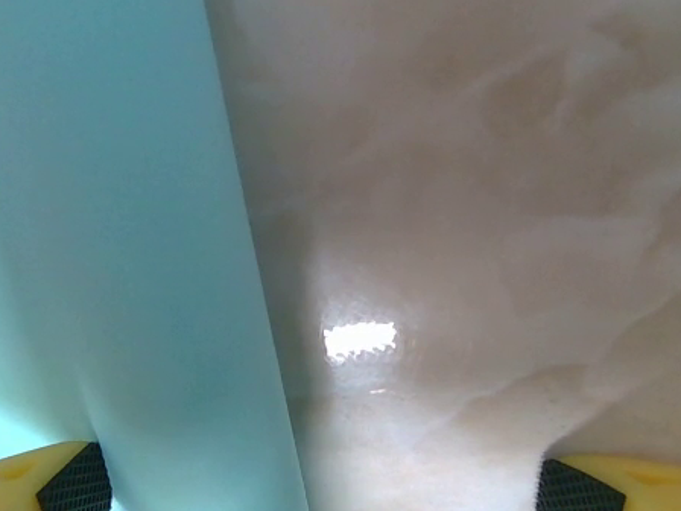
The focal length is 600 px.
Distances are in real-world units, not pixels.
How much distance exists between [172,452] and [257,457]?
1.3 centimetres

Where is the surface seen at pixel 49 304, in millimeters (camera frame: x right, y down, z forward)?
(-42, 7, 86)

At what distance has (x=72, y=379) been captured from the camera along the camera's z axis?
0.090 m

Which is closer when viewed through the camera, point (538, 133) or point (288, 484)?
point (538, 133)

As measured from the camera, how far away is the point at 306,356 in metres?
0.087

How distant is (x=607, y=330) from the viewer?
3.05 inches

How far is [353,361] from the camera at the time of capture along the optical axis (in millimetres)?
86

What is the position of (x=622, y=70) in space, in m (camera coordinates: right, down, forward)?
(0.030, -0.020, 0.064)

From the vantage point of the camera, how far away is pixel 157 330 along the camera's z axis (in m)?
0.082

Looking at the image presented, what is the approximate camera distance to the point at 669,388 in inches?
3.13

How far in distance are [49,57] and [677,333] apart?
85 mm

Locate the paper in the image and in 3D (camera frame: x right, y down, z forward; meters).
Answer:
(26, 177), at (-0.042, -0.010, 0.078)

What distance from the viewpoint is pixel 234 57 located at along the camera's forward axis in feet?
0.231

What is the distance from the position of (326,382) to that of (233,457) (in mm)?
18

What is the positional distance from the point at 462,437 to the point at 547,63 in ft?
0.176

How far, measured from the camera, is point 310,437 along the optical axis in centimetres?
9.4
